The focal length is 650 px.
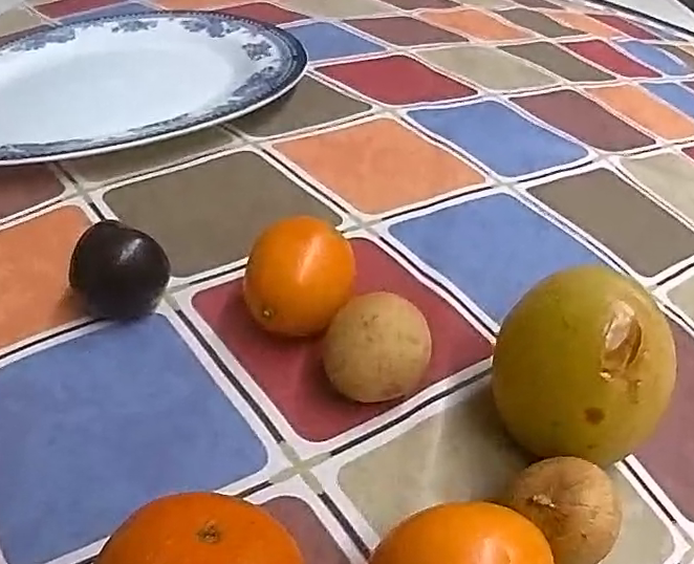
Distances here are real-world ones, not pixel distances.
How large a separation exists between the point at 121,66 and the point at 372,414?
0.892 feet

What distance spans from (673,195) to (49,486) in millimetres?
294

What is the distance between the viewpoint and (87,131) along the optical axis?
272 mm

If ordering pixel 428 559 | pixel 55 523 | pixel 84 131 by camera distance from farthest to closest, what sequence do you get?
1. pixel 84 131
2. pixel 55 523
3. pixel 428 559

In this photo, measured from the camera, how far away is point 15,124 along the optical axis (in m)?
0.282

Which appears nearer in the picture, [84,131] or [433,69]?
[84,131]

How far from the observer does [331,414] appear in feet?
0.530

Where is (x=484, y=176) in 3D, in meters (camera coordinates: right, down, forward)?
(0.059, -0.045, 0.269)

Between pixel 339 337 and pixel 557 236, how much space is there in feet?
0.397

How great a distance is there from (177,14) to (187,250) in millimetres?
254

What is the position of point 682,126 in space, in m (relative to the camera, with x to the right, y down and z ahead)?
(0.221, -0.109, 0.372)

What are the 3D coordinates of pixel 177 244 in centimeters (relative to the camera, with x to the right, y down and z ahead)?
(-5.6, -1.3, 21.2)

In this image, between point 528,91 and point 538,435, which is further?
point 528,91

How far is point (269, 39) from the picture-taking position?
35.3 cm

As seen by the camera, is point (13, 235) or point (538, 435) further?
point (13, 235)

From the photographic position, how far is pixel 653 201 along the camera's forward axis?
27.9 cm

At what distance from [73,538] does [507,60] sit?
385 millimetres

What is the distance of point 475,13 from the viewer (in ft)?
1.635

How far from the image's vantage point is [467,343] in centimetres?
18.7

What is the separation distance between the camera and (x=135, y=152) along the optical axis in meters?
0.263

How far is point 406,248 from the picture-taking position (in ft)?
0.723

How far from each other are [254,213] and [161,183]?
4.2 centimetres

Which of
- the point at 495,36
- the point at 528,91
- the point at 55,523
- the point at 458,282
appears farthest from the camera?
the point at 495,36
